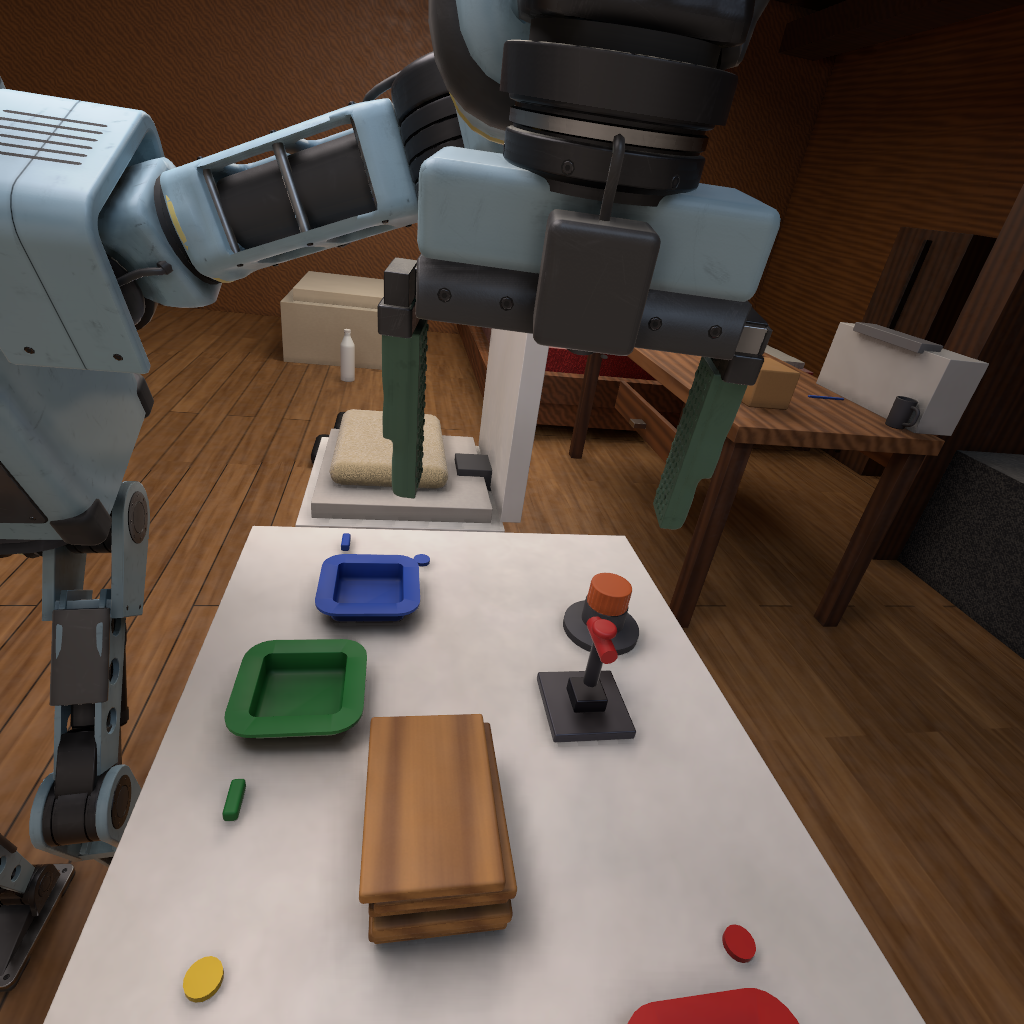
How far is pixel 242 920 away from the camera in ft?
1.40

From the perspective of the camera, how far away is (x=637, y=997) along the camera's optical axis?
0.42 metres

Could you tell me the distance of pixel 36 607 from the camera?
1.70 meters

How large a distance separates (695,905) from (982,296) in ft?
8.55

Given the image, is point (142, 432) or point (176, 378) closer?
point (142, 432)

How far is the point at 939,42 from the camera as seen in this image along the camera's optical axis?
389.4 centimetres

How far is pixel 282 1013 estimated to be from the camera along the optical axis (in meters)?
0.38

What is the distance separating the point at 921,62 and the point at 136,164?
5.53 meters

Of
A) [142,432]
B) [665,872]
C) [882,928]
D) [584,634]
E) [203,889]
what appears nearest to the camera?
[203,889]

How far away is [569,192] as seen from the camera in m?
0.17

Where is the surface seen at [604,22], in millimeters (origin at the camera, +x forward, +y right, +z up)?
(152, 24, 128)

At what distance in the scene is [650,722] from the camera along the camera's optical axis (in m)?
0.64

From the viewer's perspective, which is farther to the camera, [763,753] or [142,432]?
[142,432]

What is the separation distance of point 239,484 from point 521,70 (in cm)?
259.0

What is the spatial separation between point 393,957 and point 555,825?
0.17 m

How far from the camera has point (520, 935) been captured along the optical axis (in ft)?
1.45

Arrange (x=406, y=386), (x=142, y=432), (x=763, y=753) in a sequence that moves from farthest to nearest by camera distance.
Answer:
1. (x=142, y=432)
2. (x=763, y=753)
3. (x=406, y=386)

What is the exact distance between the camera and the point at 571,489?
2.86 meters

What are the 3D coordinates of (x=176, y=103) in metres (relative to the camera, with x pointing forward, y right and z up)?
(4.284, -2.474, 3.012)

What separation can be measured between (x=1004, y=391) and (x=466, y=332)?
3399 mm

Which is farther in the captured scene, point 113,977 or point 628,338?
point 113,977

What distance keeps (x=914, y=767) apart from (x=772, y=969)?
1.52 meters

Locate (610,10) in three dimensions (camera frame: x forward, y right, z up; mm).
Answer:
(150, 25, 129)
